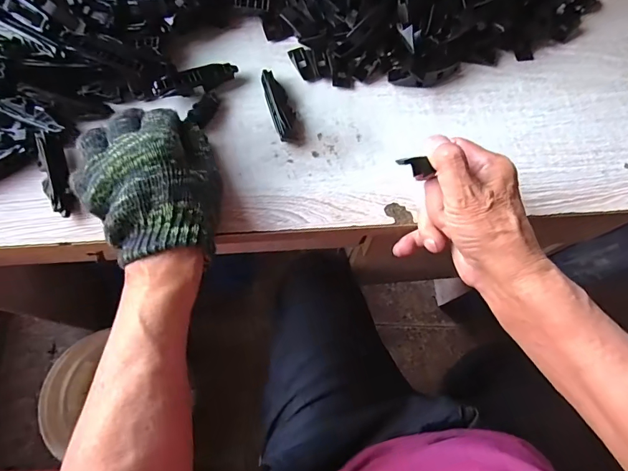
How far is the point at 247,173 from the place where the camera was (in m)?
0.388

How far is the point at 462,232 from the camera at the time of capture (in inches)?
11.68

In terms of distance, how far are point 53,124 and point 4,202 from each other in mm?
84

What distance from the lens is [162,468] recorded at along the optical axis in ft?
0.955

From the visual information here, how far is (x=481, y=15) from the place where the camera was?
40.6 cm

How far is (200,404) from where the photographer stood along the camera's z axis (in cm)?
115.3

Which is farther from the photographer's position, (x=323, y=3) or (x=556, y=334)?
(x=323, y=3)

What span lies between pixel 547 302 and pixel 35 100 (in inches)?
18.18

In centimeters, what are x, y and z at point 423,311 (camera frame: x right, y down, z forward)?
(29.4, 20.6, 110.7)

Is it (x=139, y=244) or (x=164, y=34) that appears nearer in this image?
(x=139, y=244)

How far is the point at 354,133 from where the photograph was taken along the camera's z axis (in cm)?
40.5

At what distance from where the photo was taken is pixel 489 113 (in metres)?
0.418

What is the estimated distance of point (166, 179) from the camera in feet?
1.022

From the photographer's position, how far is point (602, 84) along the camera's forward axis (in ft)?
1.424

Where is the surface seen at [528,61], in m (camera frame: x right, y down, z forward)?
(0.230, -0.186, 0.440)

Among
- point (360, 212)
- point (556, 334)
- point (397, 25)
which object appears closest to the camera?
point (556, 334)

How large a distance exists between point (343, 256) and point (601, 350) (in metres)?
0.416

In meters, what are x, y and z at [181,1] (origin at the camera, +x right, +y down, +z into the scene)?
(-0.129, -0.227, 0.399)

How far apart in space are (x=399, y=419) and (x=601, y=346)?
0.244 metres

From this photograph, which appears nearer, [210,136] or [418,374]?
[210,136]

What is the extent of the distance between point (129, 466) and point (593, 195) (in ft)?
1.485

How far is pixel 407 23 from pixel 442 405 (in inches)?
15.88

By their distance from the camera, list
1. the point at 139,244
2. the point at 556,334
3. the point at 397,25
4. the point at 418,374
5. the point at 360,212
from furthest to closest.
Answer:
the point at 418,374
the point at 397,25
the point at 360,212
the point at 139,244
the point at 556,334
